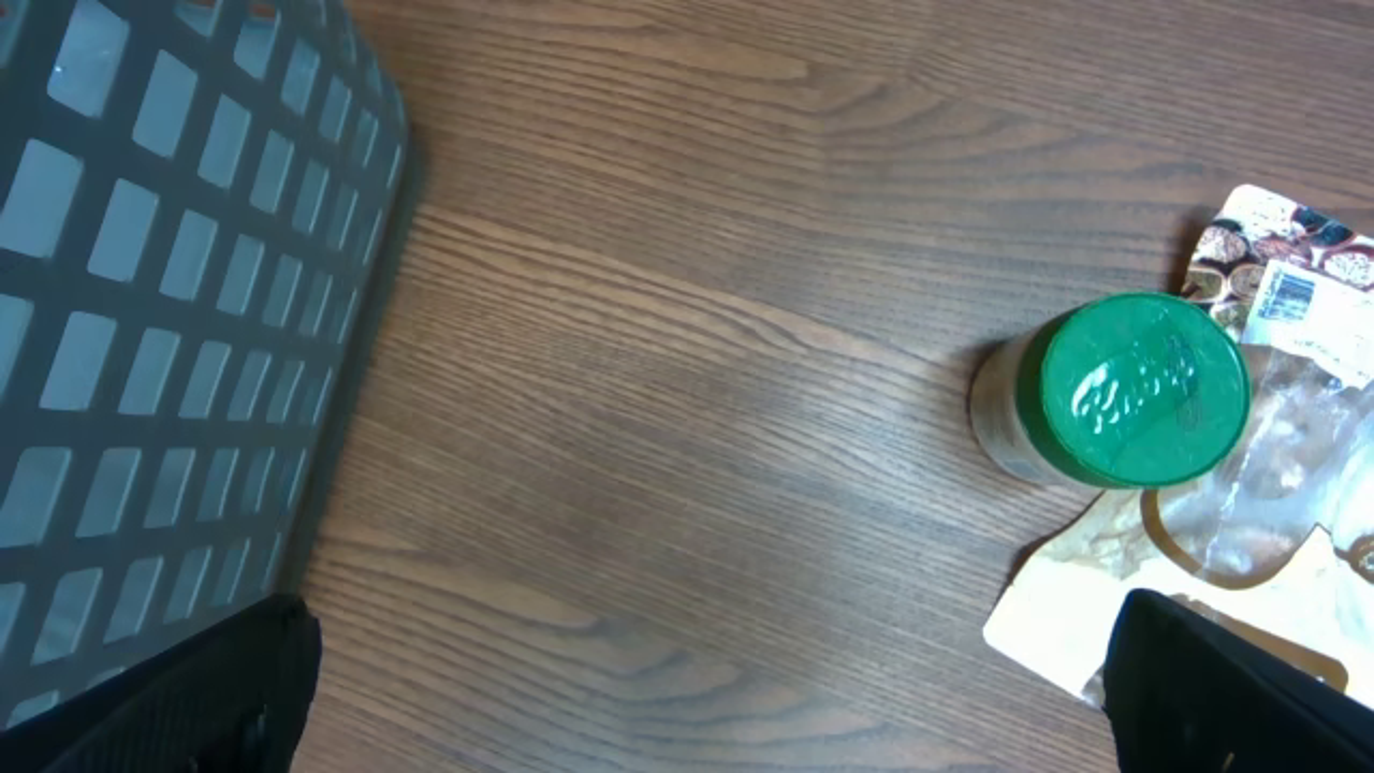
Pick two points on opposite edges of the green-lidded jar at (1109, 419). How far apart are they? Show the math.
True size ~ 6.3 cm
Opposite edges: (1109, 297), (1109, 486)
Size in the image = 486 - 297 = 189 px
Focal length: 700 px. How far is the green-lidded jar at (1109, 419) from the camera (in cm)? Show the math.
Depth = focal length * true size / size in the image = 700 * 6.3 / 189 = 23.3 cm
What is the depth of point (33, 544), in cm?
17.6
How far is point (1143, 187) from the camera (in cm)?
31.7
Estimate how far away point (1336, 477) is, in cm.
27.7
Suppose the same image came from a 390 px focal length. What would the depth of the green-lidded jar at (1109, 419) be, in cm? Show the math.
Depth = focal length * true size / size in the image = 390 * 6.3 / 189 = 13.0 cm
